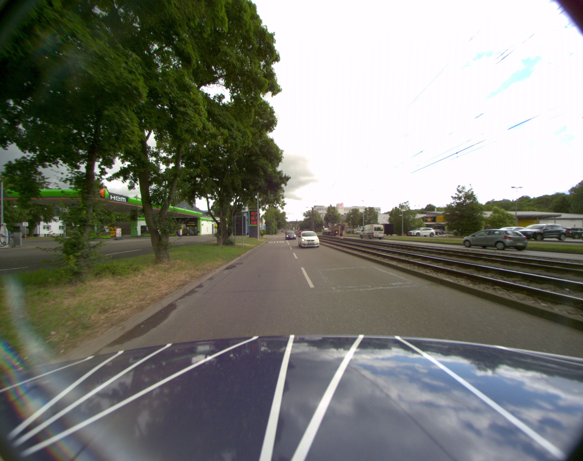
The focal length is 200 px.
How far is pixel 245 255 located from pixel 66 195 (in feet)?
31.4

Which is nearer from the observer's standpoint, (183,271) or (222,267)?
(183,271)

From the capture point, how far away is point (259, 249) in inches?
739

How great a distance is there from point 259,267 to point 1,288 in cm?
697

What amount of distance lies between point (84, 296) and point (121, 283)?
1.06 meters

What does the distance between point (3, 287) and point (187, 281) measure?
3.61 m

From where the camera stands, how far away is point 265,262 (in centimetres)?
1116

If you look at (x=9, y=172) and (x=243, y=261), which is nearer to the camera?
(x=9, y=172)

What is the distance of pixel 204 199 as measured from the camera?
15947 mm

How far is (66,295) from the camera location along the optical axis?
4.49m

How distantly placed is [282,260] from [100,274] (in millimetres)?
7598

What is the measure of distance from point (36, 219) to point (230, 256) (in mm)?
70659

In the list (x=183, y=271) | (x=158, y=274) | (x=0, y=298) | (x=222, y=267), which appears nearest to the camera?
(x=0, y=298)

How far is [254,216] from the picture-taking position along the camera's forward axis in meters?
34.4

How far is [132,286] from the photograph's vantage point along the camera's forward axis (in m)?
5.40

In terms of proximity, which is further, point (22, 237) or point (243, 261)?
point (22, 237)

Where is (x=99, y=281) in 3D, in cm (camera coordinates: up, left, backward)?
(-130, 517, -547)

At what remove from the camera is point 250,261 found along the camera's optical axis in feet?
38.9

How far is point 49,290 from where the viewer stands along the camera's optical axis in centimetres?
459

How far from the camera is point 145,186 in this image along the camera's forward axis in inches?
306

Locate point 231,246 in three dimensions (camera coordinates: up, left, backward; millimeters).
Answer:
(-1167, 5222, -17391)

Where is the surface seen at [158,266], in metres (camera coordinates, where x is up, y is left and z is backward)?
(-1.22, 4.89, -7.44)

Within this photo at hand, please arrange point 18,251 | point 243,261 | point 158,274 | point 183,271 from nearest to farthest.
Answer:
point 158,274 < point 183,271 < point 243,261 < point 18,251
